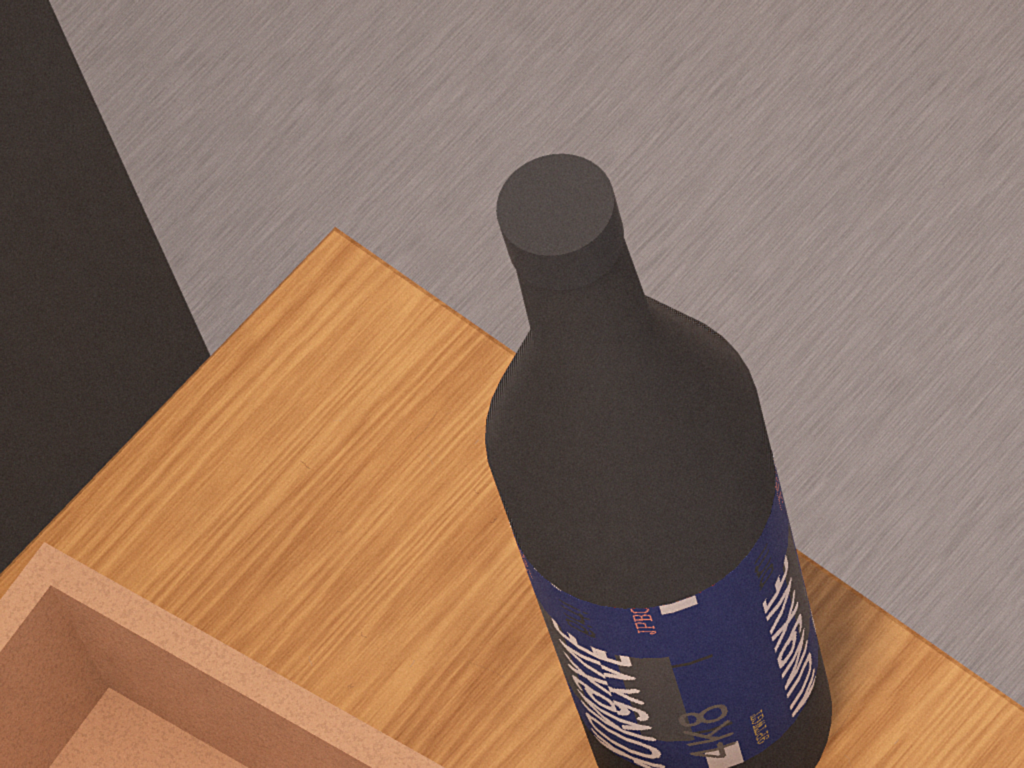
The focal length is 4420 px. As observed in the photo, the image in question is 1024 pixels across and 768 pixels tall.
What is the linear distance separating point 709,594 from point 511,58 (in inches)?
57.23

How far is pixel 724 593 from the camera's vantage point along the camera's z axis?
4.019 feet

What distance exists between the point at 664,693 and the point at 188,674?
15.5cm

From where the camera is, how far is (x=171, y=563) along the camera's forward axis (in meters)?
1.424

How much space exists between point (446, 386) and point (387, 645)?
94 mm

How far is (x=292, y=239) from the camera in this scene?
261.3cm

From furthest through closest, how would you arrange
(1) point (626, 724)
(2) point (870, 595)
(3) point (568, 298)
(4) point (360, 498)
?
(2) point (870, 595)
(4) point (360, 498)
(1) point (626, 724)
(3) point (568, 298)

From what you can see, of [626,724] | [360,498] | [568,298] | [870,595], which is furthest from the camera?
[870,595]

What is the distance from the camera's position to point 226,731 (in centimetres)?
135.8

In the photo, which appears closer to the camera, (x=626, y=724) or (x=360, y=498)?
(x=626, y=724)

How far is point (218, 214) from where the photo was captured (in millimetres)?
2631

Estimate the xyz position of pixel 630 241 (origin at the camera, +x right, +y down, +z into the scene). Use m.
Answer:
(0.069, -0.083, 2.573)

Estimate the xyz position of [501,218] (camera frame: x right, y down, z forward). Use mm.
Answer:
(-3, -41, 1108)

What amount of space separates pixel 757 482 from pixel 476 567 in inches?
8.52

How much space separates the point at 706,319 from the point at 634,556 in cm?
135.2

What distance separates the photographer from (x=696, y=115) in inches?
102.70

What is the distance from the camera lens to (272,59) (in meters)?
2.680

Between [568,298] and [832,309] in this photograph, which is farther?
[832,309]

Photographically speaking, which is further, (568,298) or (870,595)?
(870,595)

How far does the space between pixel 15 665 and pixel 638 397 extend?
0.273 meters

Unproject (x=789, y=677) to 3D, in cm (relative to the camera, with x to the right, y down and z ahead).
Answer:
(8.1, 8.6, 129.4)

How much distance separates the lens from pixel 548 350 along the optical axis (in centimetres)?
114.7

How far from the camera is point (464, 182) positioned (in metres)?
2.613
